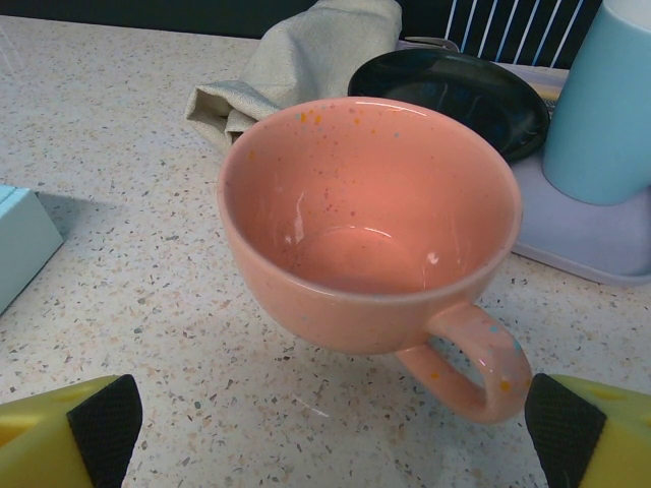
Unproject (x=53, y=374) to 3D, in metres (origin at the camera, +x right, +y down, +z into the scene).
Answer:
(-0.124, 0.057, 0.178)

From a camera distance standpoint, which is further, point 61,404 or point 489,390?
point 489,390

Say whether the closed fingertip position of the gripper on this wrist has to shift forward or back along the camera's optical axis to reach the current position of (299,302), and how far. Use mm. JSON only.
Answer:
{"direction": "forward", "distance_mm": 35}

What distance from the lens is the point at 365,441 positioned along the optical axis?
6.43 inches

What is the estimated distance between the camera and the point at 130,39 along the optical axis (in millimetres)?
412

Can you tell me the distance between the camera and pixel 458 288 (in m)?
0.122

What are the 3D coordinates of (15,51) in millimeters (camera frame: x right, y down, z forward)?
(-304, -192, 386)

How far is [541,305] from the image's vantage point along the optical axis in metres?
0.209

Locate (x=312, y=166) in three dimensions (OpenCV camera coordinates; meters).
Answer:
(-0.007, -0.040, 0.197)

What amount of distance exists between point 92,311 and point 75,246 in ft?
0.165

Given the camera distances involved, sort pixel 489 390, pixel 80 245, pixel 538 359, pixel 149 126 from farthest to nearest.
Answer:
pixel 149 126 → pixel 80 245 → pixel 538 359 → pixel 489 390

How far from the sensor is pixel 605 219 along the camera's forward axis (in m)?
0.240

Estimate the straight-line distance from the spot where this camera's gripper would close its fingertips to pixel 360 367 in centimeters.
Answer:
9.5

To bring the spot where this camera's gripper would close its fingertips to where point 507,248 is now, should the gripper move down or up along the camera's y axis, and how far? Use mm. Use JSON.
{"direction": "up", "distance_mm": 34}

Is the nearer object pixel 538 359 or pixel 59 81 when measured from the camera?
pixel 538 359

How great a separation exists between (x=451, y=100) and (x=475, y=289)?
0.227 metres

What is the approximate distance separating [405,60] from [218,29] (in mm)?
219

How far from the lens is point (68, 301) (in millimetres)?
204

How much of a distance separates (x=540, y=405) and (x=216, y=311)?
0.154 meters

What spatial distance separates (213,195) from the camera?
25.8cm

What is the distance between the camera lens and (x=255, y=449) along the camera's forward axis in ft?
0.526

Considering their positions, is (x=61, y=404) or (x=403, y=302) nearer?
(x=61, y=404)

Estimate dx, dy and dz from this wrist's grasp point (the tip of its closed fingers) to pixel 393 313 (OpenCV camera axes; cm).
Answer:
(1.9, -1.5, 2.8)

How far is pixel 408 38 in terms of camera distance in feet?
1.265

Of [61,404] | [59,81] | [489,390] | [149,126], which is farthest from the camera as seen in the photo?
[59,81]

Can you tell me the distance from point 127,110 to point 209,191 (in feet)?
0.423

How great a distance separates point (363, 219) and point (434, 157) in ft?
0.165
